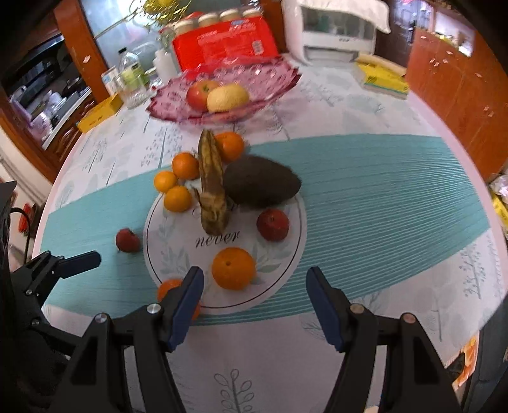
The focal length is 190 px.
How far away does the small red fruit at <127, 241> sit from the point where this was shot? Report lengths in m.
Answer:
0.198
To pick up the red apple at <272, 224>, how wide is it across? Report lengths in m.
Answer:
0.032
